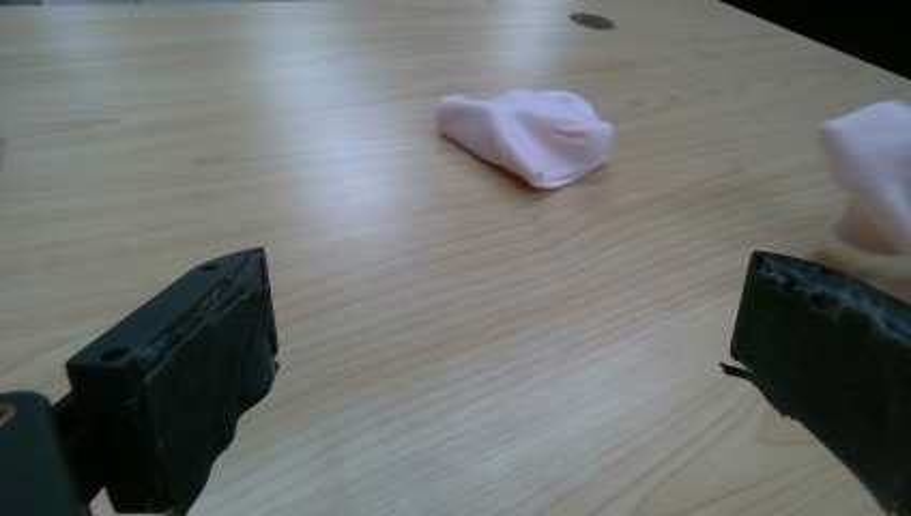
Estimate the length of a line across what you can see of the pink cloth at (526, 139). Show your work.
True span ≈ 8.9 cm
Edges: (452, 139), (611, 139)
Apparent span = 611 - 452 = 159 px
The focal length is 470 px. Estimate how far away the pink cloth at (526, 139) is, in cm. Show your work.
Distance = focal length · true span / apparent span = 470 · 8.9 / 159 = 26.3 cm
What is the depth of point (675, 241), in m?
0.235
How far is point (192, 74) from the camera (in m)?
0.301
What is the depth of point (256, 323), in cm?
8.0
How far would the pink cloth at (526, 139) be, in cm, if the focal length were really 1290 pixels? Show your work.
Distance = focal length · true span / apparent span = 1290 · 8.9 / 159 = 72.2 cm
